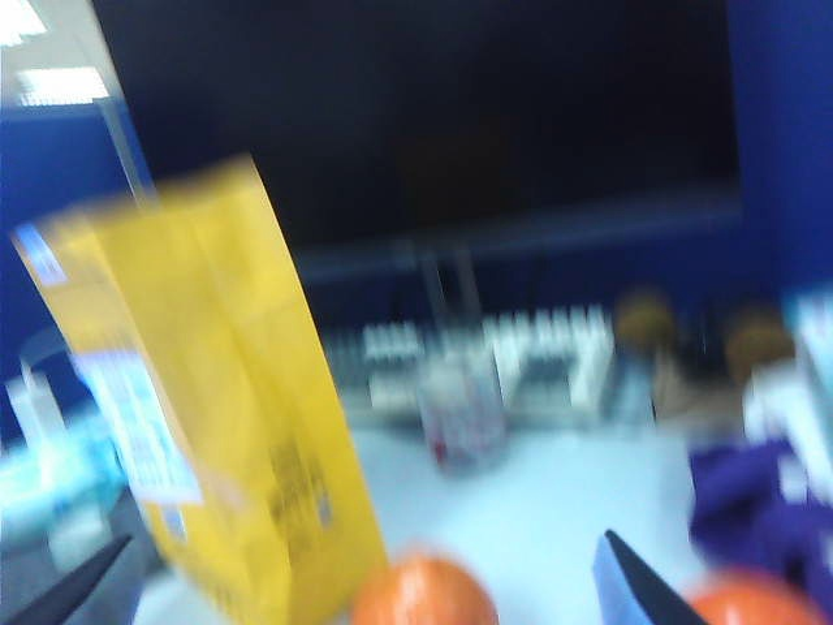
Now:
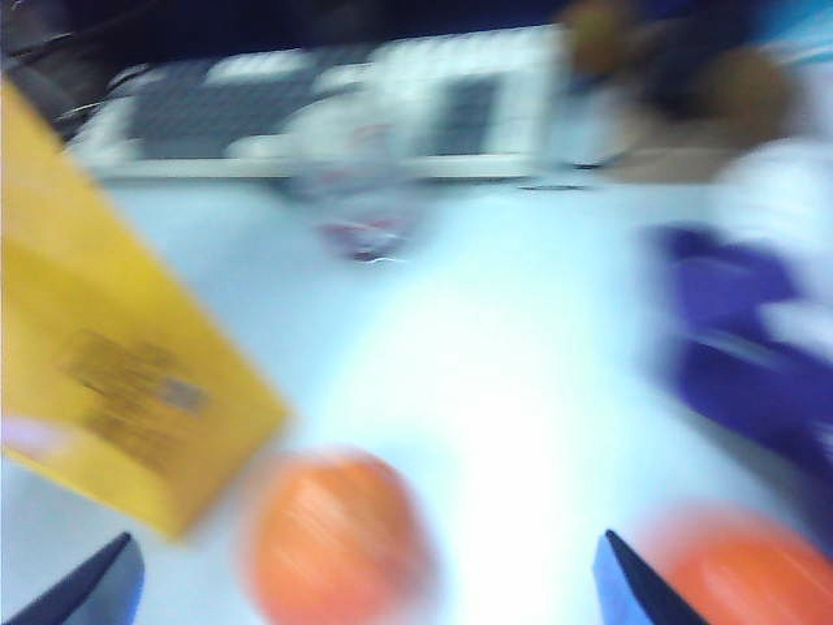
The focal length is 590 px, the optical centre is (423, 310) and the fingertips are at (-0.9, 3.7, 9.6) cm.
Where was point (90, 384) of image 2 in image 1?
[278, 471]
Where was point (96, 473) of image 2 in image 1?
[257, 545]
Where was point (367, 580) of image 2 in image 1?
out of view
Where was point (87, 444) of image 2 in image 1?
[260, 518]
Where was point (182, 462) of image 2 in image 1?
[306, 563]
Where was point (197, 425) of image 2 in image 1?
[324, 536]
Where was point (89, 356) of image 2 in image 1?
[284, 450]
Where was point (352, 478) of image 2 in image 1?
[440, 566]
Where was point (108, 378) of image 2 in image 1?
[289, 471]
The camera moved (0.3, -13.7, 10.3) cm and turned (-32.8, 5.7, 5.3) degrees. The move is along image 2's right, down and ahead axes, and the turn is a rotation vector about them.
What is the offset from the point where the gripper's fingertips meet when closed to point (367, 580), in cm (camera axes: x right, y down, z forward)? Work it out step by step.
Match in image 1: out of view, so can't triangulate
Estimated depth: about 22.3 cm
Right of the camera = (x - centre x) * depth / focal length = (367 - 423) * 22.3 / 590 = -2.1 cm
Down from the camera = (y - centre y) * depth / focal length = (580 - 310) * 22.3 / 590 = 10.2 cm
From the fingertips = (right, down, depth) - fingertips = (-2.1, 10.2, 22.3) - (-0.9, 3.7, 9.6) = (-1.2, 6.5, 12.7) cm
If I closed now, would that point be between the fingertips? no
